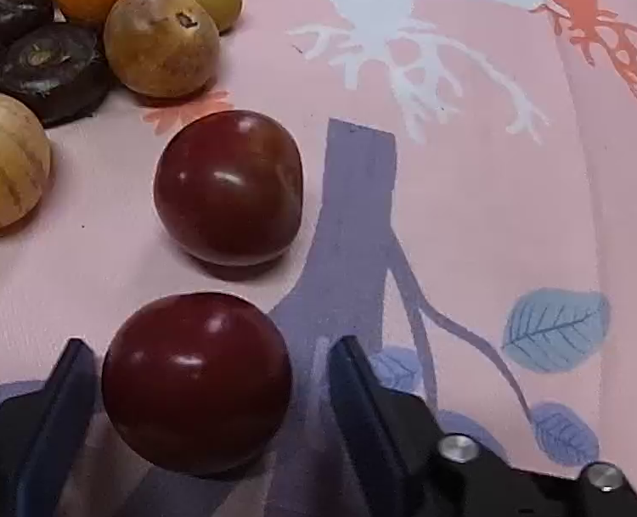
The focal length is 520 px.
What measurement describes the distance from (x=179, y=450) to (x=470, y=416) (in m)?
0.076

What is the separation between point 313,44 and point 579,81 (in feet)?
0.404

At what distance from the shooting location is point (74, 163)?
151 mm

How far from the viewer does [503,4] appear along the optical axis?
0.233 meters

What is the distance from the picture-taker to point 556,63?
0.211 meters

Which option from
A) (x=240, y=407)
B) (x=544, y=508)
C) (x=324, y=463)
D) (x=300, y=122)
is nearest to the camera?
(x=544, y=508)

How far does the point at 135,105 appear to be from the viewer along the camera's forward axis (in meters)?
0.170

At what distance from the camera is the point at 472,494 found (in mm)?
72

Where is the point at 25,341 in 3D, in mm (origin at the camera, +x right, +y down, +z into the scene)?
(-75, 23, 120)

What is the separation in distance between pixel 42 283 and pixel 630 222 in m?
0.200

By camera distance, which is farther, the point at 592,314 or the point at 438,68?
the point at 438,68

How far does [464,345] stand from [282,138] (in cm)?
7.4

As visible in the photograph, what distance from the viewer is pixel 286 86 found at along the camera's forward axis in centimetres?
18.2

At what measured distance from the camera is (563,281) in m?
0.156

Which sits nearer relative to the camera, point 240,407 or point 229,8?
point 240,407

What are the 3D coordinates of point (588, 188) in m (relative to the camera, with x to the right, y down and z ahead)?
(0.102, -0.023, 0.176)

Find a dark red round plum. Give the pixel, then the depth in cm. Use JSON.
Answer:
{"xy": [196, 382], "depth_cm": 9.3}

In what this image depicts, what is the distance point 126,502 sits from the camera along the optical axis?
10.6cm
